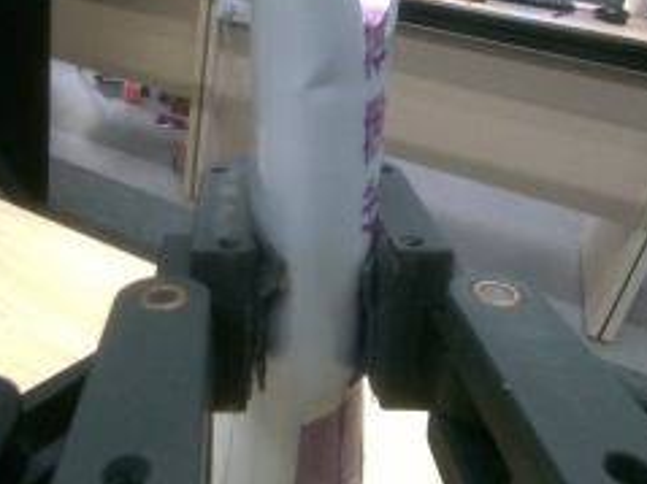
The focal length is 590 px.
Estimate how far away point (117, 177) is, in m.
1.903
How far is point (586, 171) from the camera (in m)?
1.336
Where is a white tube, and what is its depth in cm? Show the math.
Position in the image: (326, 109)
Opposite edges: (253, 129), (383, 129)
Apparent size = 383 − 253 = 130 px
Physical size ≈ 1.7 cm
Distance from the camera = focal length × physical size / apparent size = 590 × 1.7 / 130 = 7.7 cm
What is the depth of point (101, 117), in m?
2.325
